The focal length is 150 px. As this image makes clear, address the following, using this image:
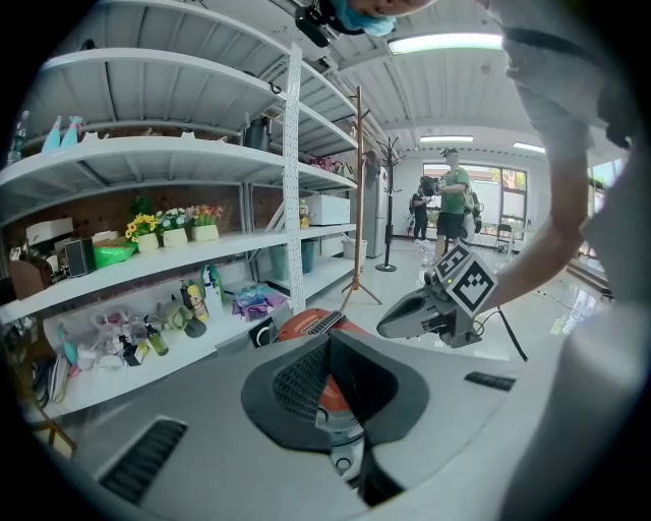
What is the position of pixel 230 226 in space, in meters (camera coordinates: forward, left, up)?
(1.147, 0.831, 0.269)

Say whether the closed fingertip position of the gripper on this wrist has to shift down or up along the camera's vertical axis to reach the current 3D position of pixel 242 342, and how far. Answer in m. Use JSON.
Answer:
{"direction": "down", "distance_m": 0.176}

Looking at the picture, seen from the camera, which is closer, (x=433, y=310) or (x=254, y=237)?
(x=433, y=310)

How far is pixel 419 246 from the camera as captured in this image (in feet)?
11.722

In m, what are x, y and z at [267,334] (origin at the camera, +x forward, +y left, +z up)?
(0.410, 0.185, -0.225)

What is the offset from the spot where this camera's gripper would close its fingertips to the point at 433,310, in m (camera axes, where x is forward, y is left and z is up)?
(0.082, -0.143, -0.023)

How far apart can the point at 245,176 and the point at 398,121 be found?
3.623 m

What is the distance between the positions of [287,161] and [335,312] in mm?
812

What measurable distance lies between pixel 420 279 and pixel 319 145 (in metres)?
1.879

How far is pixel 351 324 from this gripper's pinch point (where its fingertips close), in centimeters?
31.3

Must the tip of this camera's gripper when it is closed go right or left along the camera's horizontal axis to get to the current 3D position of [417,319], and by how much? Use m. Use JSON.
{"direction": "right", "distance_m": 0.122}

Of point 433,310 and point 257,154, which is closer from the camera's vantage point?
point 433,310

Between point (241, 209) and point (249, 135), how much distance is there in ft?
2.095

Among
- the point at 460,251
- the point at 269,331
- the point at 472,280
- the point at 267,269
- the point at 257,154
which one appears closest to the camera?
the point at 472,280

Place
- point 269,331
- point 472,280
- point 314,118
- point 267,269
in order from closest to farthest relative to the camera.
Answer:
point 472,280, point 269,331, point 314,118, point 267,269

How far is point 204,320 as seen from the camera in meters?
0.676

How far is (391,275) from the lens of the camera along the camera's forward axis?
1849mm

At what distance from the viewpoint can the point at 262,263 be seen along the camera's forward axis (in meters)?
1.407

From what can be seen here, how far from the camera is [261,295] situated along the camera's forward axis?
870 mm

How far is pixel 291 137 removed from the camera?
735 millimetres

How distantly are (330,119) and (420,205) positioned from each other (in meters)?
3.362

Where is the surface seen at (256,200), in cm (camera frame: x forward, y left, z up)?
(129.9, 67.3, 53.4)

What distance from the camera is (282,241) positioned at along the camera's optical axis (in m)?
0.828

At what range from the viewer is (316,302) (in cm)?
127.9

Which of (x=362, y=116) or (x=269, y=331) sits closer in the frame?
(x=269, y=331)

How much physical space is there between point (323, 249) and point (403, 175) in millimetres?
4234

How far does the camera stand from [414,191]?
4382 millimetres
